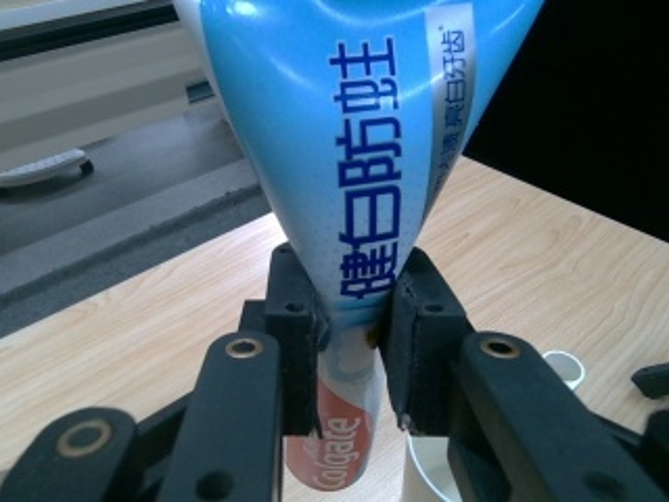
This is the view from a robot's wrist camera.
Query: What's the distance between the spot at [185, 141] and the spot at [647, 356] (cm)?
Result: 196.7 cm.
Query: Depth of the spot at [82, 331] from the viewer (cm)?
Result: 41.2 cm.
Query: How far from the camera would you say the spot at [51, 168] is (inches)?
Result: 64.5 in.
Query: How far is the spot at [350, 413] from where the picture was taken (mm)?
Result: 110 mm.
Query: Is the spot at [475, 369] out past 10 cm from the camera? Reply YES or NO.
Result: NO.
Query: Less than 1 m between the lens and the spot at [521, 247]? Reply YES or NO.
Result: YES.
